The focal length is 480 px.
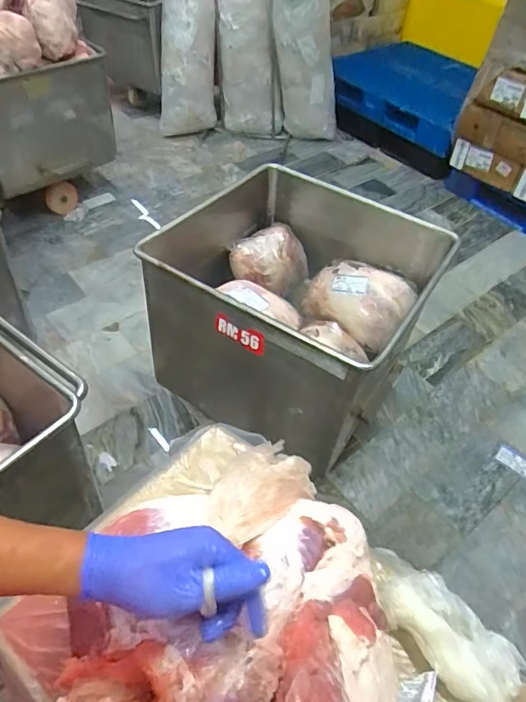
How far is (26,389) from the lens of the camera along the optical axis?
127.3 cm

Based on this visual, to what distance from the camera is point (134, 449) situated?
5.180 ft

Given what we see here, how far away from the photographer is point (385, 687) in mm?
426

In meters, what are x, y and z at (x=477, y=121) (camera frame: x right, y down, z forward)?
(0.957, -1.025, 2.158)

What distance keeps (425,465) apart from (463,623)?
3.139 feet

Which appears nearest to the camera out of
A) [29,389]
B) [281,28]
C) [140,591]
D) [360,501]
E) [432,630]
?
[140,591]

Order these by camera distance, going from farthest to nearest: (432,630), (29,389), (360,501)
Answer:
1. (360,501)
2. (29,389)
3. (432,630)

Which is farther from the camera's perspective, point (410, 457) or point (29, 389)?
point (410, 457)

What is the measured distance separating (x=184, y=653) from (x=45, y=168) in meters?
2.10

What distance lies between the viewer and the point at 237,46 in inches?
93.63

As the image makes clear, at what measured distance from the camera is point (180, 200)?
97.57 inches

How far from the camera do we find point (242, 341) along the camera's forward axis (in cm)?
110.6

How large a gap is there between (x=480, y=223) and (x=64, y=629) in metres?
2.33

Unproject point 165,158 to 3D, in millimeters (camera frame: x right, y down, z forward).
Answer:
(-543, -1073, 2688)

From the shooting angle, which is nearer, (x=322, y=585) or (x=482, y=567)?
(x=322, y=585)

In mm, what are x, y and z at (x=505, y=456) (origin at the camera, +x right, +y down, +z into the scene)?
(782, 340, 1557)

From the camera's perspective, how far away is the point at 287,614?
44.7 cm

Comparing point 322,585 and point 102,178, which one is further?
point 102,178

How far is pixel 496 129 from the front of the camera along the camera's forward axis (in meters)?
2.09

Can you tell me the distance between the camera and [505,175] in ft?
7.17

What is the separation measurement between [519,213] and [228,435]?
6.836 feet

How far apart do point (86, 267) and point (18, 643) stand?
1746mm

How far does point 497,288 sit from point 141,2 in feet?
7.06
